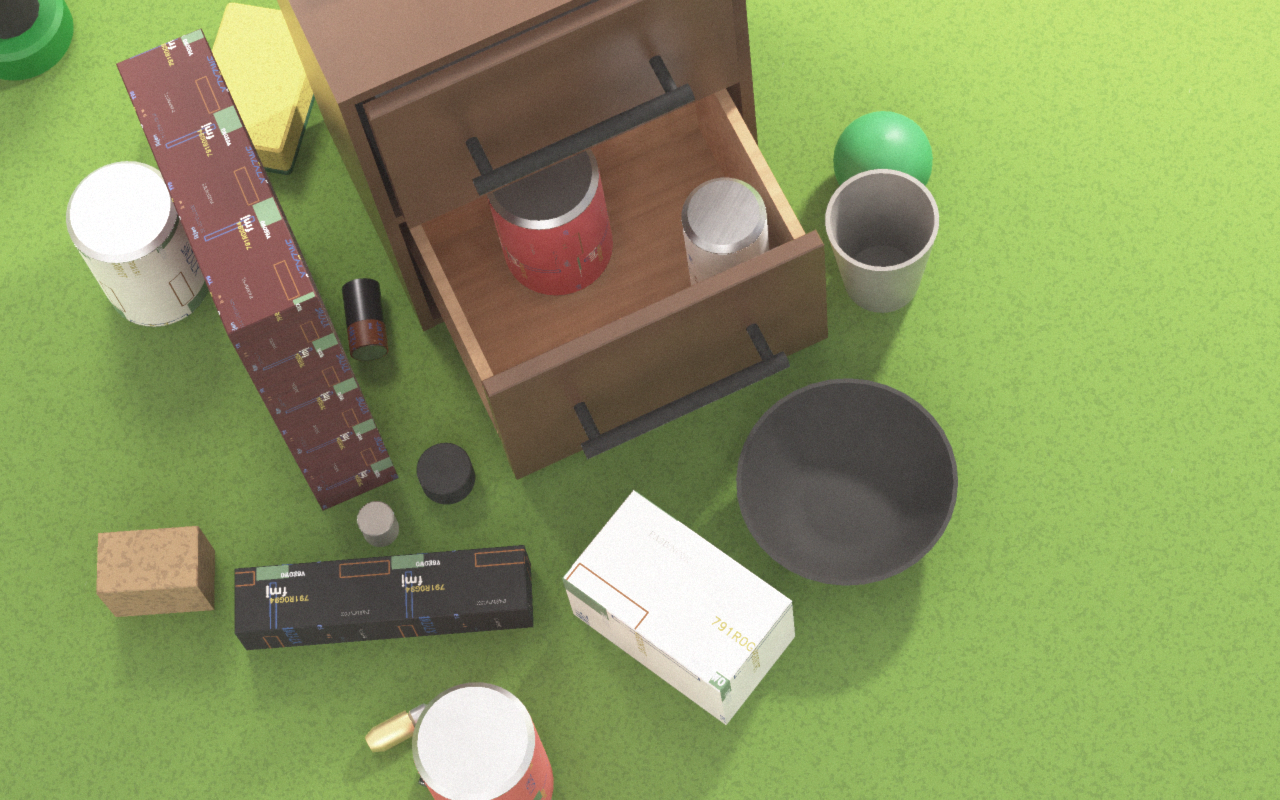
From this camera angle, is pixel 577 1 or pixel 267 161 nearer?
pixel 577 1

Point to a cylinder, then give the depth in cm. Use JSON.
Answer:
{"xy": [378, 523], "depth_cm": 177.4}

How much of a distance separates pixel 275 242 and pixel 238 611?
294 millimetres

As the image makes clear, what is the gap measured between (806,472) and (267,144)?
436mm

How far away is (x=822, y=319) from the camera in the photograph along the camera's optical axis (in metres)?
1.783

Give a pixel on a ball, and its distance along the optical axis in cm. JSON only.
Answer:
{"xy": [883, 147], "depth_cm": 180.2}

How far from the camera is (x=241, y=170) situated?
1.580m

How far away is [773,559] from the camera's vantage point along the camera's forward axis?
1.720 metres

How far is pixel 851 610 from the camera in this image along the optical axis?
5.745 feet

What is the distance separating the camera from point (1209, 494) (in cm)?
176.2

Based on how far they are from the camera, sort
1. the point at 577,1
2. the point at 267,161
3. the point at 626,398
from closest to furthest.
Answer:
the point at 577,1
the point at 626,398
the point at 267,161

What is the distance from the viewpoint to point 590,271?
1820mm

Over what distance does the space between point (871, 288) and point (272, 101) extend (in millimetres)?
439

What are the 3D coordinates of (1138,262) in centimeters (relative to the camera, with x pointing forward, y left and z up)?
(182.8, -33.4, 9.2)

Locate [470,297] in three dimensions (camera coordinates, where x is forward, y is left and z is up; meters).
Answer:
(1.844, 0.114, 0.069)

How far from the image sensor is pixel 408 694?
1.753 meters

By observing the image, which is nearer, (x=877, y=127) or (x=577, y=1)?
(x=577, y=1)

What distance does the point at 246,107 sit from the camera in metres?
1.886

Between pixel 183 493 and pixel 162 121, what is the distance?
1.042ft
